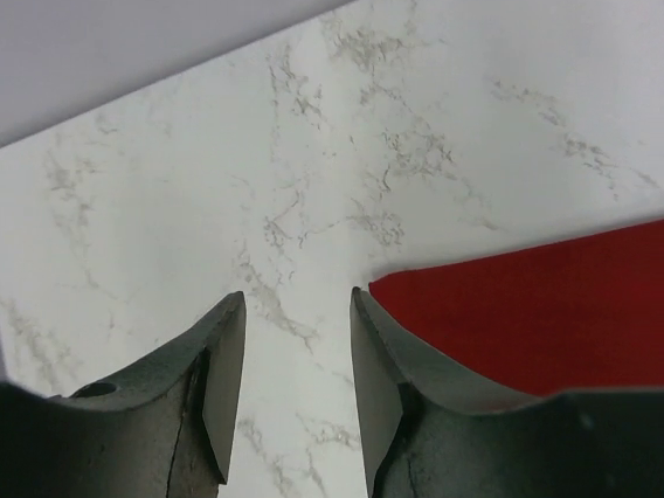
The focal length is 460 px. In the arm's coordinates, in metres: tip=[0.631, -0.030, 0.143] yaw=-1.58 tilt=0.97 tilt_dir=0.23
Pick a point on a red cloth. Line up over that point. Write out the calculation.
Red cloth: pixel (547, 319)
Spot straight below the gripper: (366, 288)
Error right in the image ~ 0.092 m
Error up in the image ~ -0.015 m
Image right, in the arm's axes = (cos(yaw), sin(yaw)) = (cos(-1.58), sin(-1.58)) = (-0.009, -1.000)
Image up, in the arm's axes = (-sin(yaw), cos(yaw)) = (1.000, -0.009)
Move = error right * image right + error up * image up = 0.092 * (-0.009, -1.000) + (-0.015) * (1.000, -0.009) = (-0.016, -0.092) m
Target = tip + move = (0.631, -0.030) + (-0.016, -0.092) = (0.615, -0.122) m
Length of the move = sqrt((-0.016)**2 + (-0.092)**2) = 0.093 m
Lined up before moving (within 0.02 m)? 0.093 >= 0.02, so no
